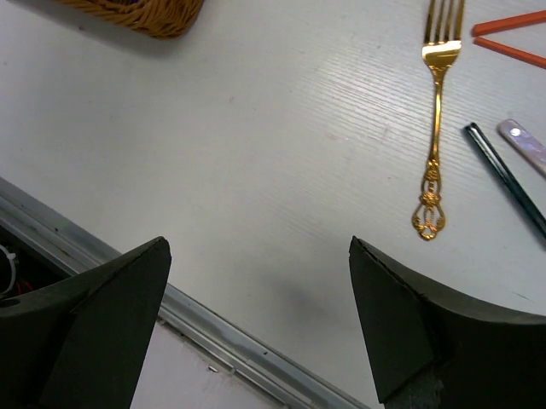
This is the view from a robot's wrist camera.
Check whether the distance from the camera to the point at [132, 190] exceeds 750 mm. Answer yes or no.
no
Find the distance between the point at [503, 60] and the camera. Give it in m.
0.254 m
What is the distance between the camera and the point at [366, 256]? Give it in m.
0.123 m
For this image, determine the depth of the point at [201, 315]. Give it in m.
0.353 m
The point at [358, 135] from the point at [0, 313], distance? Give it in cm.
27.2 cm
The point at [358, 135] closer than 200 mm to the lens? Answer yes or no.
no
